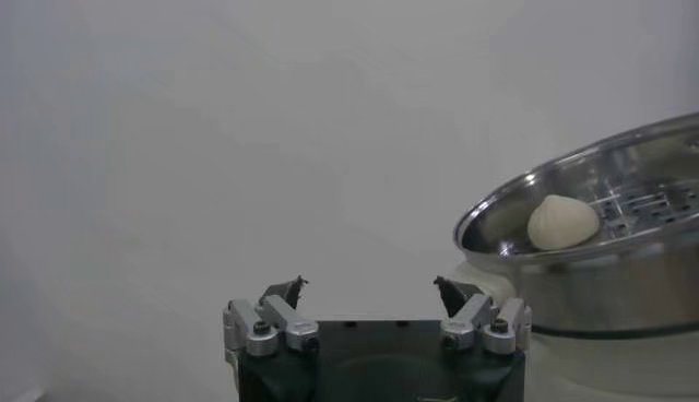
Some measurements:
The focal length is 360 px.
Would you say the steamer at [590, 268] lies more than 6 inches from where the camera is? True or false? True
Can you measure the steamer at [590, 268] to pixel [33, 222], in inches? The steamer at [590, 268] and pixel [33, 222] sit about 28.9 inches from each other.
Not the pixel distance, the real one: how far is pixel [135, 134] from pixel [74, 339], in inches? The distance from pixel [135, 134] to pixel [74, 339] is 13.8 inches.
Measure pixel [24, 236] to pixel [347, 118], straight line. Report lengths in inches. The 3D distance between pixel [24, 236] and pixel [347, 118] comes to 21.4 inches.
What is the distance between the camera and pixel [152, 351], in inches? The picture puts pixel [152, 351] at a depth of 23.6 inches.
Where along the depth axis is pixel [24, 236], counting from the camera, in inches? The camera sees pixel [24, 236] at a depth of 22.0 inches.
